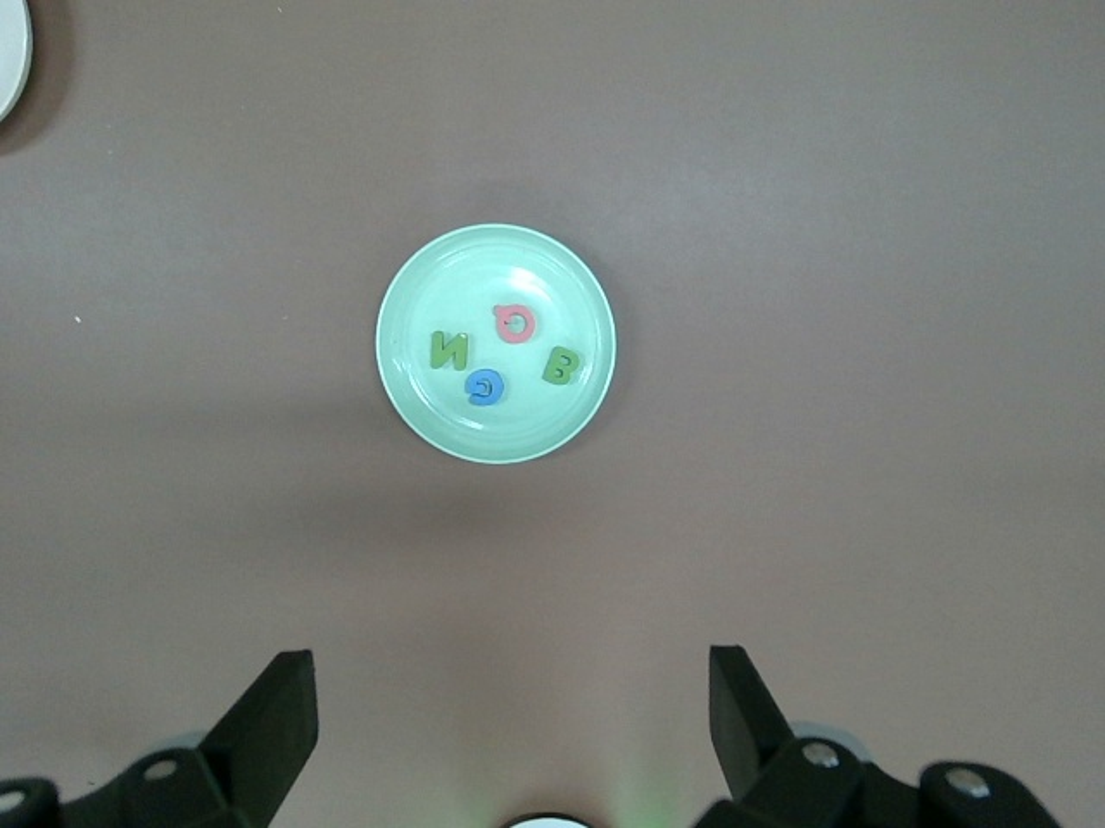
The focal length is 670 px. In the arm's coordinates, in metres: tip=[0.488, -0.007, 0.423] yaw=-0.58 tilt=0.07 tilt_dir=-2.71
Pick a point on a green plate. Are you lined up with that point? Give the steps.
Green plate: at (415, 388)
Spot straight below the gripper: (556, 402)
Offset right in the picture ≈ -0.121 m
Offset up in the picture ≈ 0.014 m
Picture right, in the arm's axes = (cos(yaw), sin(yaw)) = (cos(-0.58), sin(-0.58)) = (0.836, -0.548)
Picture up, in the arm's axes = (-sin(yaw), cos(yaw)) = (0.548, 0.836)
Move = offset right · picture right + offset up · picture up = -0.121 · (0.836, -0.548) + 0.014 · (0.548, 0.836) = (-0.093, 0.078) m
Goal = tip + move = (0.488, -0.007) + (-0.093, 0.078) = (0.395, 0.071) m
Distance to move = √((-0.093)² + 0.078²) = 0.121 m
Lined up (within 0.02 m)? 0.121 ≥ 0.02, so no
